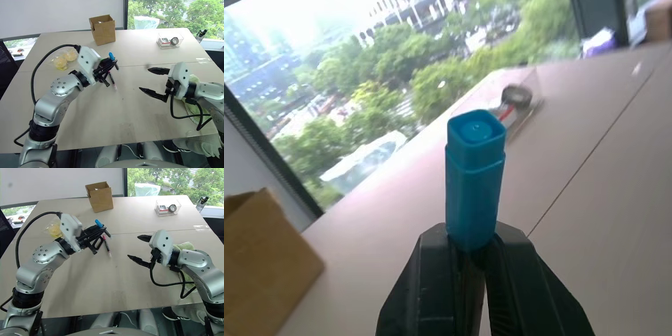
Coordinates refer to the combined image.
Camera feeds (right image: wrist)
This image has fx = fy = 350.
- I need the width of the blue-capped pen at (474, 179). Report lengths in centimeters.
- 1.2 centimeters
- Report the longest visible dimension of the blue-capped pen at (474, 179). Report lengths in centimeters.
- 3.2 centimeters
